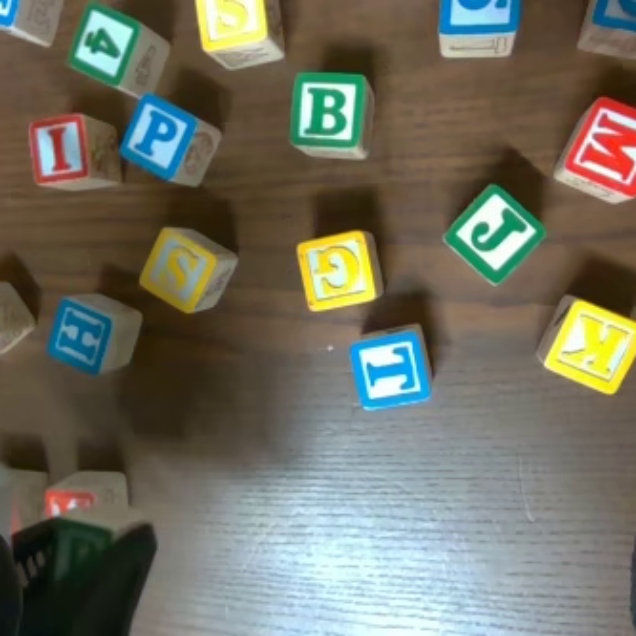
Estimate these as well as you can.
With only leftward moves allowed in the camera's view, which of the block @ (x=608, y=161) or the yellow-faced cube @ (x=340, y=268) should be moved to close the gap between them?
the block
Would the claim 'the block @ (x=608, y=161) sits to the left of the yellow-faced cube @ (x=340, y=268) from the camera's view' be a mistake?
yes
